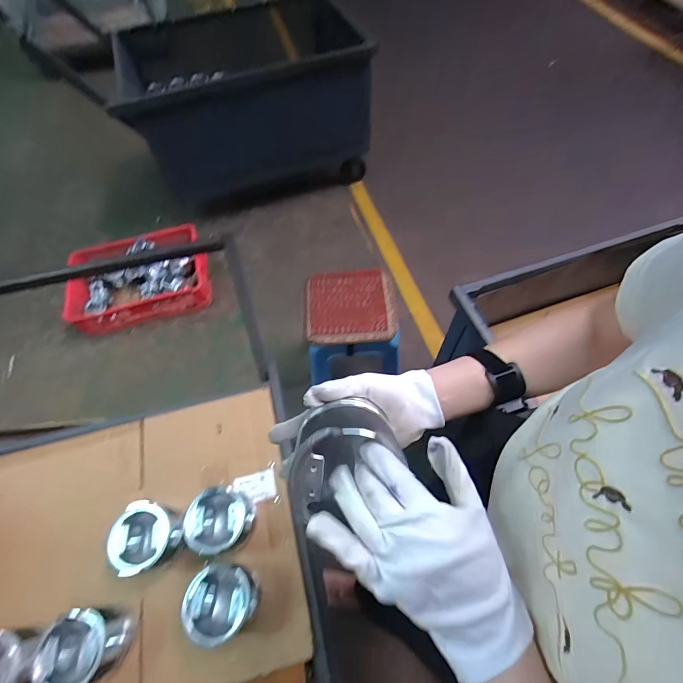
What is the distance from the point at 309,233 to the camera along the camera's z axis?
196.1cm

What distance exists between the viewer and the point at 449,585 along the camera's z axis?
246 mm

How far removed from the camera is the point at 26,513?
2.346 ft

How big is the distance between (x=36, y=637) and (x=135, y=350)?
122.5 cm

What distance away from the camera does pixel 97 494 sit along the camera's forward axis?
72.5 cm

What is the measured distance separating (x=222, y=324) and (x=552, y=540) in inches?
63.37

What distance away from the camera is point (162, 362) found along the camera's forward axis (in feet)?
4.977

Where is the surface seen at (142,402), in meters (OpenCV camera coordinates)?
(-0.782, 0.242, 1.424)

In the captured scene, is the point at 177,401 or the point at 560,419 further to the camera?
the point at 177,401

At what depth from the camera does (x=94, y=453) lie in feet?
2.495

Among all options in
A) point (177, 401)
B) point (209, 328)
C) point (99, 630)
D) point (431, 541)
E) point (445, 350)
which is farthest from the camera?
point (209, 328)

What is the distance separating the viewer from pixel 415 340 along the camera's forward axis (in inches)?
61.81

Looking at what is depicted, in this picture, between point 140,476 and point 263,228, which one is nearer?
point 140,476

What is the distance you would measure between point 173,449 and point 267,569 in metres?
0.308

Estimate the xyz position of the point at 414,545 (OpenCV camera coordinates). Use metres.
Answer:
(0.050, 0.140, 0.249)

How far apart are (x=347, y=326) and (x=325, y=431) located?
2.839 ft

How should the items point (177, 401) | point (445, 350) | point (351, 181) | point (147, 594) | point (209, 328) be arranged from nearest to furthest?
point (147, 594) → point (445, 350) → point (177, 401) → point (209, 328) → point (351, 181)

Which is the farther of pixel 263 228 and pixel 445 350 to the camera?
pixel 263 228

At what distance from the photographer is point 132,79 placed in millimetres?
1770

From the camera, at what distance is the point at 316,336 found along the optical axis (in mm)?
1122

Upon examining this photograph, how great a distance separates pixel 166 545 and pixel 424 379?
1.724ft

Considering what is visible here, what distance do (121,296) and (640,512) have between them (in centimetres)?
203.9

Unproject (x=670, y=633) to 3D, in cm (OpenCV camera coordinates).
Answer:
(15.5, 13.8, 17.1)
